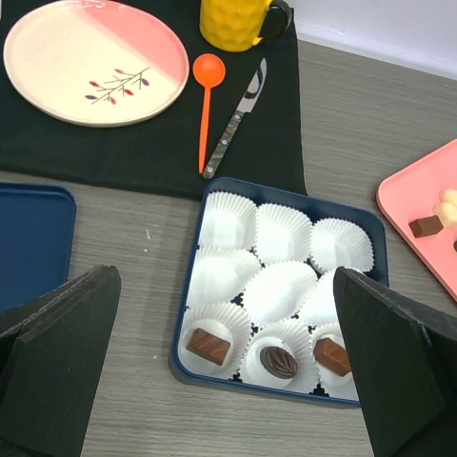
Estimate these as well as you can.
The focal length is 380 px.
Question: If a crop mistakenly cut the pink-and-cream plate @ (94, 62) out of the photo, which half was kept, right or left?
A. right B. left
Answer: A. right

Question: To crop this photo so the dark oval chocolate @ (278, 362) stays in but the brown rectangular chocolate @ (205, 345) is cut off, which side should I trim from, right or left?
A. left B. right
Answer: A. left

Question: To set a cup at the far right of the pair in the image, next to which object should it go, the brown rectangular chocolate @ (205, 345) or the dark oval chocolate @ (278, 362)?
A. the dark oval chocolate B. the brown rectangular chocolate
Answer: A. the dark oval chocolate

